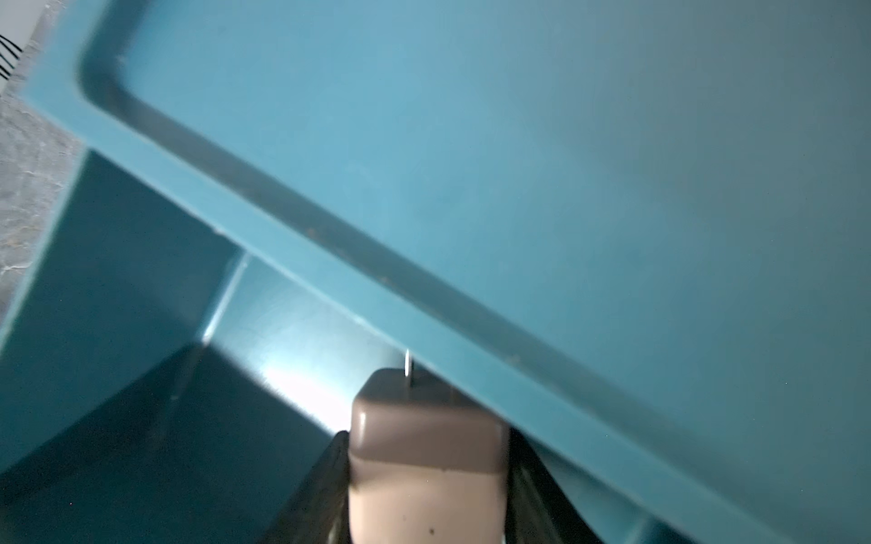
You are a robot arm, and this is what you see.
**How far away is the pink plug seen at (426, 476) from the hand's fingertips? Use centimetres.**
2.5cm

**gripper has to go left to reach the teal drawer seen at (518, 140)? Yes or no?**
No

